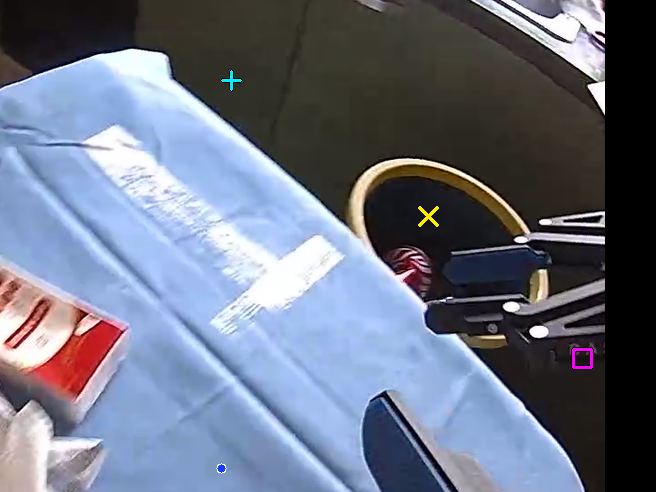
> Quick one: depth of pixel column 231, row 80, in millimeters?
1062 mm.
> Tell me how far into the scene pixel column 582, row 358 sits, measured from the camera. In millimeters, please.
217 mm.
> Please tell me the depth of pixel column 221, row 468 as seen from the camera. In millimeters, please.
287 mm.
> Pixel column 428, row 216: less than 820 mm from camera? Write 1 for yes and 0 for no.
1
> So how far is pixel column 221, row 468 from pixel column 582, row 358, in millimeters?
195 mm.
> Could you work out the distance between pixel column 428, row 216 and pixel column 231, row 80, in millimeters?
580 mm.
